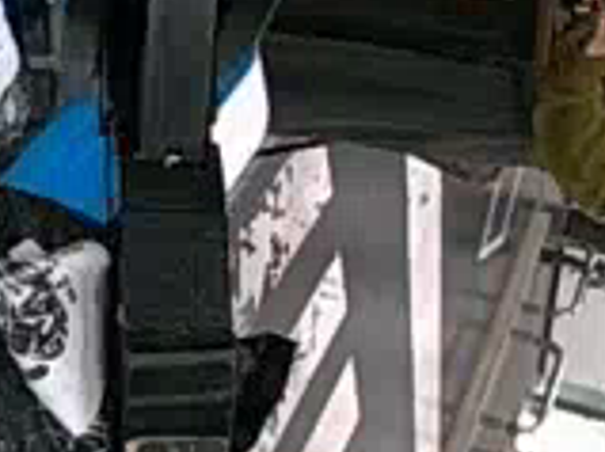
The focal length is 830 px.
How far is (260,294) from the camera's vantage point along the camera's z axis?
288.0cm

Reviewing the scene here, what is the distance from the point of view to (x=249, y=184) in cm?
261.6

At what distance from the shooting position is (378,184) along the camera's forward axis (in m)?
3.823

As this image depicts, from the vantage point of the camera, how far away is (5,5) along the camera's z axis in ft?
1.718

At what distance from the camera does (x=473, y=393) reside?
766.9cm

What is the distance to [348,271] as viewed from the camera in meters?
3.710

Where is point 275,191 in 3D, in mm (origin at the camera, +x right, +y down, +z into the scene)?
(-92, -111, 2814)

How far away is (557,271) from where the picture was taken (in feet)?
30.399

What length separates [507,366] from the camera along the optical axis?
27.425 feet

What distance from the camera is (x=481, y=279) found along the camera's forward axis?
6.801 m

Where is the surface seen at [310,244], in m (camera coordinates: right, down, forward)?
(0.027, 0.079, 3.219)
